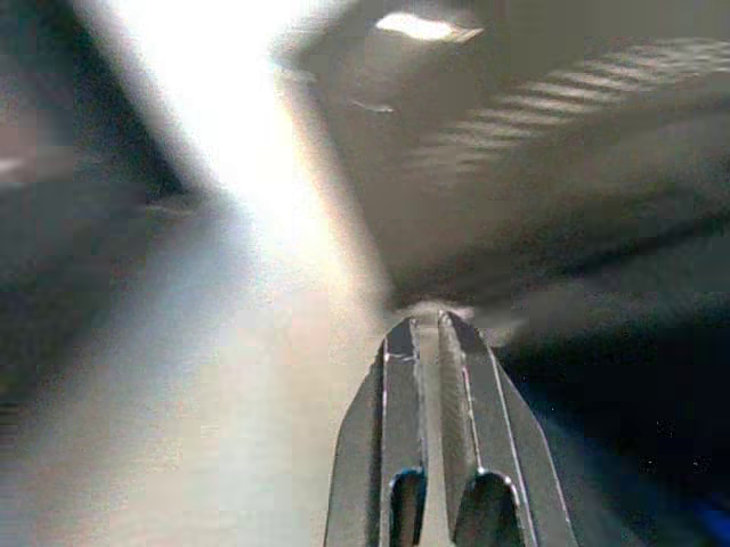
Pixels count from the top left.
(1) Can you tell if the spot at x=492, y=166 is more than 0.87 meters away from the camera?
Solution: no
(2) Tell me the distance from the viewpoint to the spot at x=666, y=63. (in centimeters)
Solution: 36.7 centimeters
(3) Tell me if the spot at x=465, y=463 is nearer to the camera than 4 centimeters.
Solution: no
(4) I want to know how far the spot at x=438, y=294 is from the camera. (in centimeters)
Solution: 45.3 centimeters
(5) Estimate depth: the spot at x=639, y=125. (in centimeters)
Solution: 39.1 centimeters
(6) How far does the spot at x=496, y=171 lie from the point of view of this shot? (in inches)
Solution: 16.3 inches
